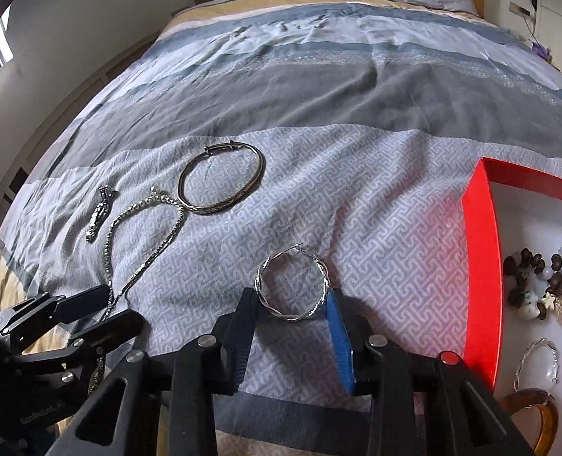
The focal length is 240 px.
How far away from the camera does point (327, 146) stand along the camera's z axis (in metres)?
0.16

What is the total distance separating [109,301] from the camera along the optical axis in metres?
0.14

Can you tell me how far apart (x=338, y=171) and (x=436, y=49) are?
1.120 ft

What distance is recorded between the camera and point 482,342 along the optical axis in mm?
63

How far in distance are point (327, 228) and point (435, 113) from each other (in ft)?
0.49

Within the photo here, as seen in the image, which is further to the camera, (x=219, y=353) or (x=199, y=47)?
(x=199, y=47)

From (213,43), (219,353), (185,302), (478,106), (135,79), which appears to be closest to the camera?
(219,353)

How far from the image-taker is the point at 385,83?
0.655 feet

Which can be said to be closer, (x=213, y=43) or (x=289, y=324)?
(x=289, y=324)

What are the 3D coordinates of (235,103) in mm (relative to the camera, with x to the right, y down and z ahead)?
(-48, -130, 228)

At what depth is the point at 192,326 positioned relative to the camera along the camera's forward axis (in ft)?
0.38

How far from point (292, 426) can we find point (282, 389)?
0.064ft

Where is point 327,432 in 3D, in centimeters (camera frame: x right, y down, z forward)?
(1.9, 8.9, 7.7)

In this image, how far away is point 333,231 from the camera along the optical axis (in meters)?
0.13

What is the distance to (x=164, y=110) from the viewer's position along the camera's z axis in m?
0.27

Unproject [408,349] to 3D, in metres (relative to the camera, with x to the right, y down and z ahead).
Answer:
(0.057, 0.054, 0.088)

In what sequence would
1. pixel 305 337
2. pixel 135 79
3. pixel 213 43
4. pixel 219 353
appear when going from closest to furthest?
pixel 219 353
pixel 305 337
pixel 213 43
pixel 135 79

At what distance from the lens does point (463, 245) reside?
104 mm

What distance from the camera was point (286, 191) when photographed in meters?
0.15

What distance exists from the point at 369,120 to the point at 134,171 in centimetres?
22.2

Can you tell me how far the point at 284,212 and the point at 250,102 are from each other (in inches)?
5.70

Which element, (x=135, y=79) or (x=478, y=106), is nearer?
(x=478, y=106)

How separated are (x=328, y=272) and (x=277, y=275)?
0.03m
